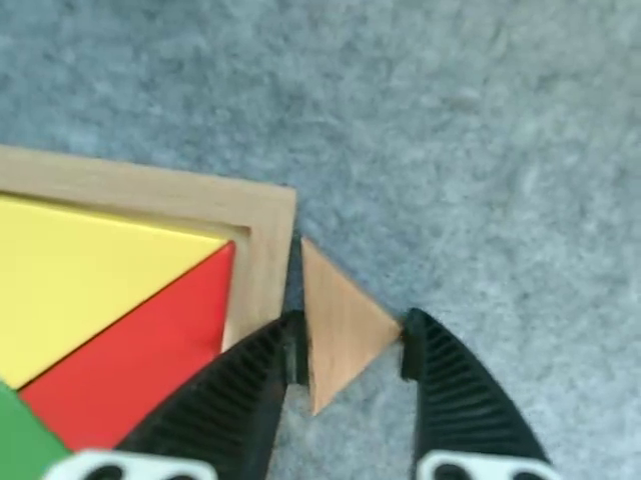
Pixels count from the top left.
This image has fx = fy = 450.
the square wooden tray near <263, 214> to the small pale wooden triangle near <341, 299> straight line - 3 cm
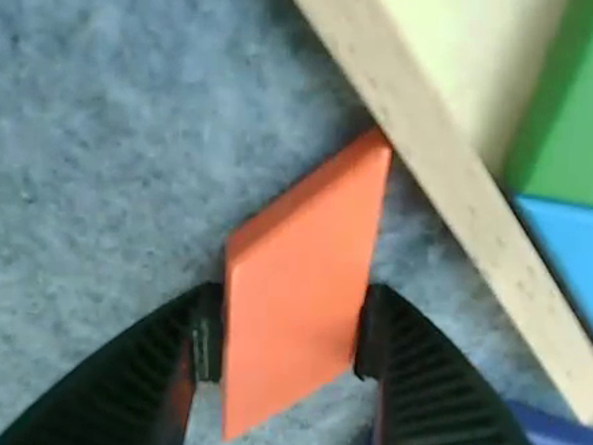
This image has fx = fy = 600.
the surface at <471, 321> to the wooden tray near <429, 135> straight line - 5 cm
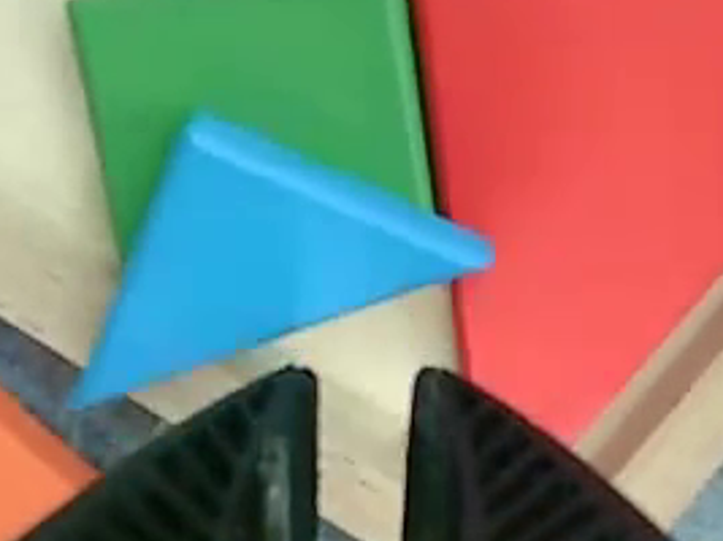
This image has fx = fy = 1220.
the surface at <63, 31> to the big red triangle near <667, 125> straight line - 7 cm
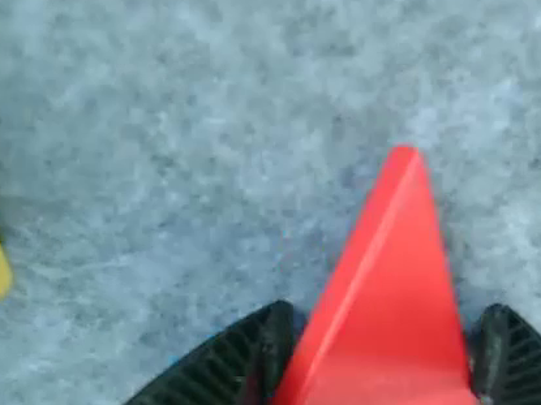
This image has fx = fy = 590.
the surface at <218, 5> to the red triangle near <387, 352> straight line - 6 cm
